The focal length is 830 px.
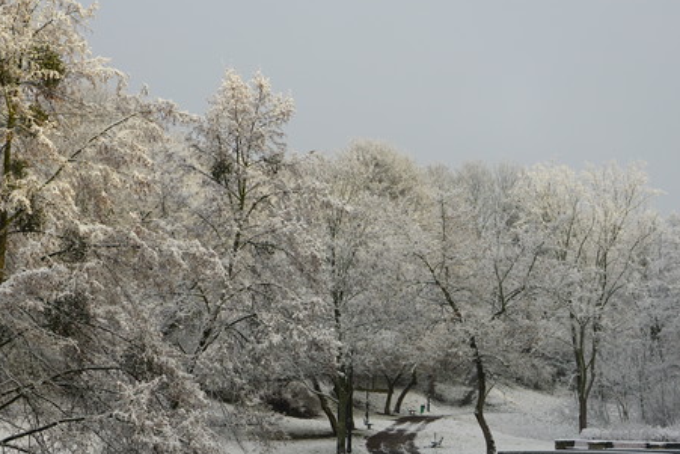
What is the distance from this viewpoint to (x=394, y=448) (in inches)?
1371

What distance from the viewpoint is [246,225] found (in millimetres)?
18339

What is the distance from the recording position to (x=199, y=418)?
12947 millimetres

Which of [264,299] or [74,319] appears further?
[264,299]

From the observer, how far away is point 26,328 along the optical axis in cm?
1138

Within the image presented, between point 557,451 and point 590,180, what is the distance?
20.4m

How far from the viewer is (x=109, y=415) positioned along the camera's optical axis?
11.8 metres

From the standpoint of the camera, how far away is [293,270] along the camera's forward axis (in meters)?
18.8

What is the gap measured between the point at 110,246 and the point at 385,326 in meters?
24.0

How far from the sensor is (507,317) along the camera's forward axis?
114ft

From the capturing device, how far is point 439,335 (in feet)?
111

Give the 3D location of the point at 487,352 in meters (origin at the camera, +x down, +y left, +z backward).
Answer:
(5.06, -5.97, -33.03)

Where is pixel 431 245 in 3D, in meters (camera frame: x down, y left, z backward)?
(0.76, -3.86, -34.64)

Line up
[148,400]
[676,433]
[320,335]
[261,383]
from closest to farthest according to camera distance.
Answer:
1. [148,400]
2. [320,335]
3. [261,383]
4. [676,433]

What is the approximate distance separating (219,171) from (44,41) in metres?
6.78

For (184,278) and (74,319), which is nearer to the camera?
(74,319)

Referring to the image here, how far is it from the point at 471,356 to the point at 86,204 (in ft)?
73.0

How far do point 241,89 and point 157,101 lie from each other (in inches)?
212

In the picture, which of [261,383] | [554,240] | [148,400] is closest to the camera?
[148,400]

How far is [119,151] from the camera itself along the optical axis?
13.2 metres

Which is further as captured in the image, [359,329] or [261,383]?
[359,329]

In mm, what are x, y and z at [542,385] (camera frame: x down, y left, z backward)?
(11853, -15117, -60743)

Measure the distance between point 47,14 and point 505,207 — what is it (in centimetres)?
5742
